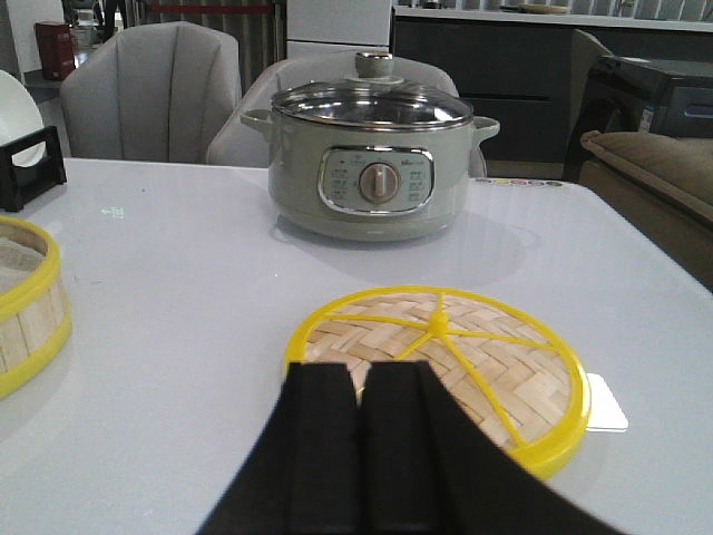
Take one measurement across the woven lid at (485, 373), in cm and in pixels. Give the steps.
Physical size: about 21.2 cm
Edges: (332, 302), (587, 420)
Size in the image = sqrt((587 - 332)^2 + (420 - 302)^2) = 281 px
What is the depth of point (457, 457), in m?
0.080
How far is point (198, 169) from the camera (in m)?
0.853
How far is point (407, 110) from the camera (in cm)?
61.8
